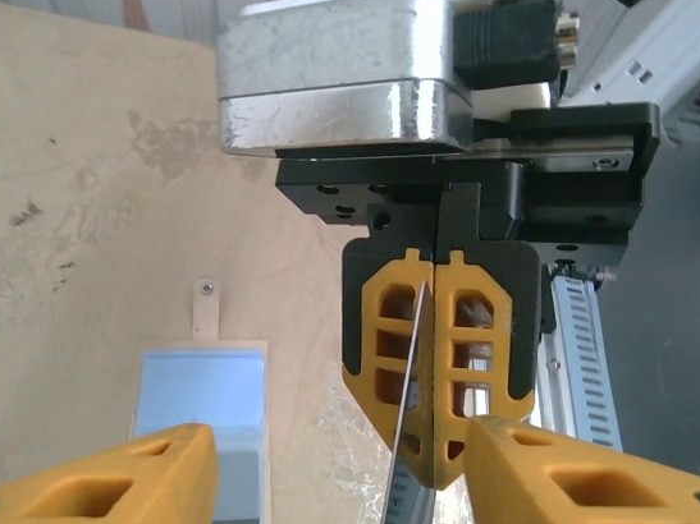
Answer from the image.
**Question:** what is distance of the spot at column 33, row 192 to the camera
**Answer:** Maybe 0.472 m.

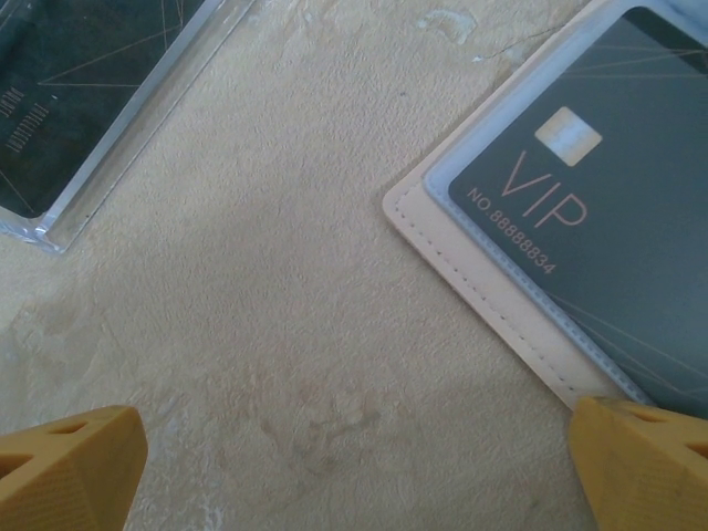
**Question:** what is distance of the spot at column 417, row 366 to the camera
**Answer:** Maybe 0.104 m.

